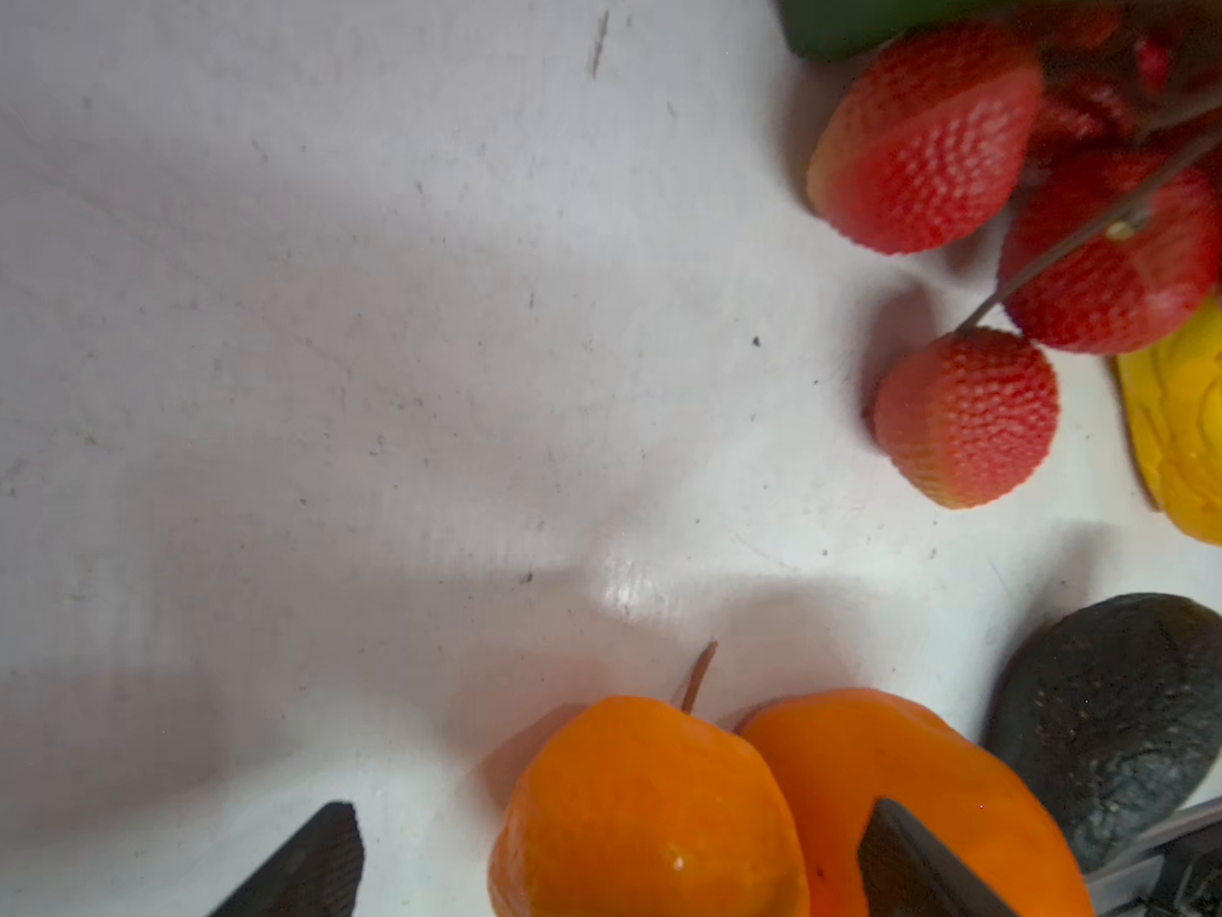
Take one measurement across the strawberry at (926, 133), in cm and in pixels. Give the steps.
Physical span: about 3.3 cm
Opposite edges: (849, 92), (1016, 181)
Span in pixels = sqrt((1016 - 849)^2 + (181 - 92)^2) = 189 px
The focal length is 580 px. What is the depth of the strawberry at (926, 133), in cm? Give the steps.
Distance = focal length * physical span / span in pixels = 580 * 3.3 / 189 = 10.1 cm
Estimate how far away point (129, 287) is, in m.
0.084
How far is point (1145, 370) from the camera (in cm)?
17.5
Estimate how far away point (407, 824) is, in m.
0.123
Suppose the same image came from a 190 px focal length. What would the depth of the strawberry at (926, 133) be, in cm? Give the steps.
Distance = focal length * physical span / span in pixels = 190 * 3.3 / 189 = 3.3 cm
